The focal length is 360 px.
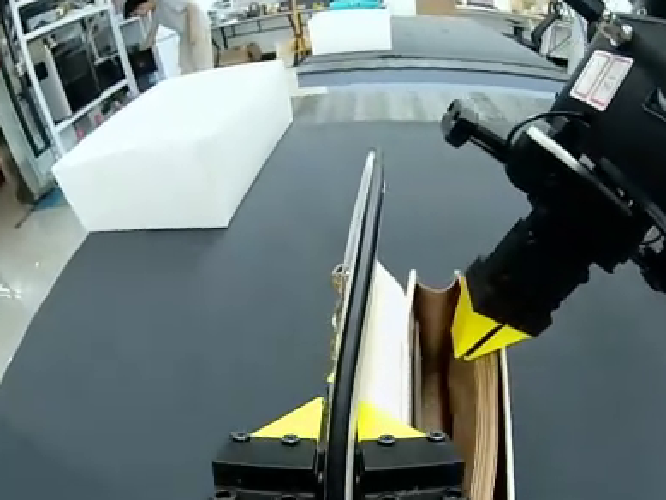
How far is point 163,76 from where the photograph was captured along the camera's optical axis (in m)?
3.487

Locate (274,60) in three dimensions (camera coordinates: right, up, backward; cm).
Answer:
(-12.5, 40.8, -69.9)

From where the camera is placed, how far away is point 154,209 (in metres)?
0.501

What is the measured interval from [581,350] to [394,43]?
4.977ft

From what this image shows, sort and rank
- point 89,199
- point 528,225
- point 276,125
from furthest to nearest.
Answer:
point 276,125 > point 89,199 > point 528,225

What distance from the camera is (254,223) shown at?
510 millimetres

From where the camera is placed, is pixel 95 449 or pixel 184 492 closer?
pixel 184 492

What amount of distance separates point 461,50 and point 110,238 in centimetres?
145.9

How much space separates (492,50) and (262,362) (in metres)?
1.600

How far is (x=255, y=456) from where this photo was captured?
0.076 m

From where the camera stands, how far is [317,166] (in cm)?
60.8

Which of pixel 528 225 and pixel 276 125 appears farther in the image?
pixel 276 125

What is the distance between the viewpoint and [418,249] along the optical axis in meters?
0.433

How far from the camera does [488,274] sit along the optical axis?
157 mm

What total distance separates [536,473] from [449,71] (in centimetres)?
115.7

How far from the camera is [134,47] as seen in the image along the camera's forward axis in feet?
10.002

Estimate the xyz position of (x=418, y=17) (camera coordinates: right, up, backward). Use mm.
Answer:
(640, 1782, -2305)

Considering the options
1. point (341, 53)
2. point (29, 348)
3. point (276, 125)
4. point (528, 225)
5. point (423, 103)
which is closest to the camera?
point (528, 225)

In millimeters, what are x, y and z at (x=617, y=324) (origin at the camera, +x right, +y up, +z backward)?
(322, -78, -312)

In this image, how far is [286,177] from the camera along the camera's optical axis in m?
0.597

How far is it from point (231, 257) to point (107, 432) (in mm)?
267

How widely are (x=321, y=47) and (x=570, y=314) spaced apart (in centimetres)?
139.4

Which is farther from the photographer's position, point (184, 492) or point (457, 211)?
point (457, 211)
